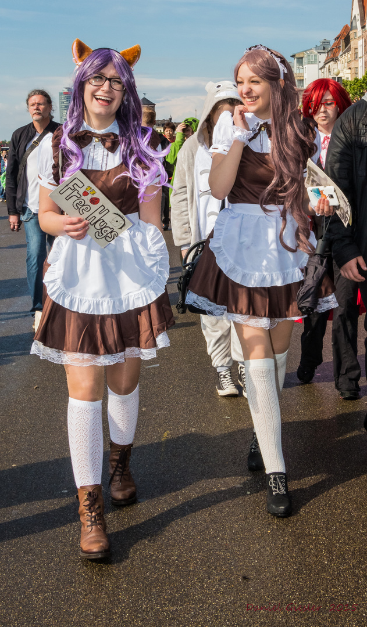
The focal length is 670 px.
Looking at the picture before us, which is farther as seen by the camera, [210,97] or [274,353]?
[210,97]

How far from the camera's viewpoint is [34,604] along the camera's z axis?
2594 mm

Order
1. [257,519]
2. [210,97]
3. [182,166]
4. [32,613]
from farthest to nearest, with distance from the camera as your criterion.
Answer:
[182,166], [210,97], [257,519], [32,613]

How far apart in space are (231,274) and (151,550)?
1.31m

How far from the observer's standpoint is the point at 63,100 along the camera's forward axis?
321cm

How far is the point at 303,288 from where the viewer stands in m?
3.18

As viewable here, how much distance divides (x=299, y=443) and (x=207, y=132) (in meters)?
2.04

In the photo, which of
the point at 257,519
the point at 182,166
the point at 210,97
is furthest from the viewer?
the point at 182,166

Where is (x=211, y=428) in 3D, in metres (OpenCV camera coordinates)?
(0.18, 0.73, 4.24)

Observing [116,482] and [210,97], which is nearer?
[116,482]

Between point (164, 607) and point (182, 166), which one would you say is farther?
point (182, 166)

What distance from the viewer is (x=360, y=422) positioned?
13.8ft

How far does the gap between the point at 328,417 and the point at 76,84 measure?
2581 mm

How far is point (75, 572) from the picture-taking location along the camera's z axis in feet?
9.15

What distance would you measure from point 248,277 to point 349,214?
0.57m

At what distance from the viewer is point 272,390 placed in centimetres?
327

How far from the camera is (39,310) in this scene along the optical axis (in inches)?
267

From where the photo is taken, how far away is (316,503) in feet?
10.7

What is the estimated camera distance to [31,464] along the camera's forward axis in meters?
3.84

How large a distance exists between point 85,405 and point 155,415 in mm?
1583

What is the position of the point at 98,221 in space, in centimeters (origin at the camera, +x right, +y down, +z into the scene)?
(-36, -39, 285)

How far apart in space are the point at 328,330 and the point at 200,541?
3.88 metres

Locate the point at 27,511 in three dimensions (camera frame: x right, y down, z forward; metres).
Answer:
(-0.77, 0.97, 3.30)
